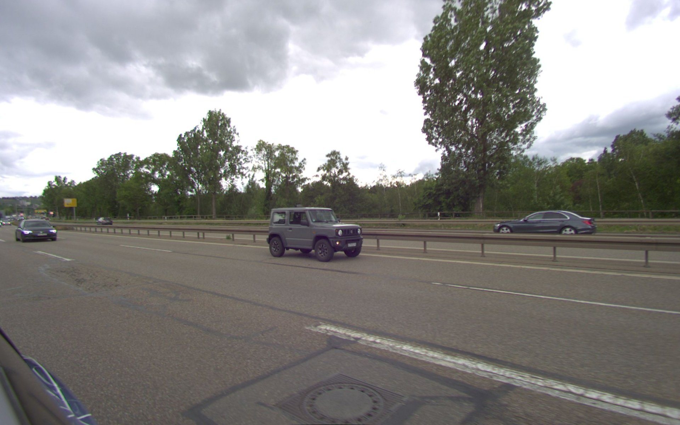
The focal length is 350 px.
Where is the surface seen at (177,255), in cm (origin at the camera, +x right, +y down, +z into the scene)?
(-604, 164, 1360)

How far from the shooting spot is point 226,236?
22.1m

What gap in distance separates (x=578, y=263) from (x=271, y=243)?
928 centimetres

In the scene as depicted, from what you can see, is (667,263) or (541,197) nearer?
(667,263)

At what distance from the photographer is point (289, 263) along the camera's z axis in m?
10.6

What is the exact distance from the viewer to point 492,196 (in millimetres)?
38532

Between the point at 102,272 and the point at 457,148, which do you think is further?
the point at 457,148

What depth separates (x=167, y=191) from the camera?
71539mm

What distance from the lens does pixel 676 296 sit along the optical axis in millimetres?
5800

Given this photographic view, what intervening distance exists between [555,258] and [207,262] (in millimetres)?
10278

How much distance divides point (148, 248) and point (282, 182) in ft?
124

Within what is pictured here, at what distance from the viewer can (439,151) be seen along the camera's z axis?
3451 cm

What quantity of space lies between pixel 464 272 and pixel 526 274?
1.31m

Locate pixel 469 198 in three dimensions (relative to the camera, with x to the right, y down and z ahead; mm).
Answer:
(13448, -1234, 35203)

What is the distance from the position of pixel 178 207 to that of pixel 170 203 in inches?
72.8

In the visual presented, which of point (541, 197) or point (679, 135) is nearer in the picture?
point (679, 135)

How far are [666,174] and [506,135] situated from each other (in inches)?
468

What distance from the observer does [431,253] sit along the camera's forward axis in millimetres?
12296

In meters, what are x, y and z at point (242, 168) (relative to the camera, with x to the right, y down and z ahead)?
(-16.92, -7.69, 64.87)

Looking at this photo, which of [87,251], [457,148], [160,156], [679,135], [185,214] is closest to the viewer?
[87,251]

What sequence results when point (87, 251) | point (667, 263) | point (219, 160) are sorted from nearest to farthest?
point (667, 263)
point (87, 251)
point (219, 160)

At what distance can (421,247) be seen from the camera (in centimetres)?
1468

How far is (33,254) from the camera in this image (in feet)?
48.4
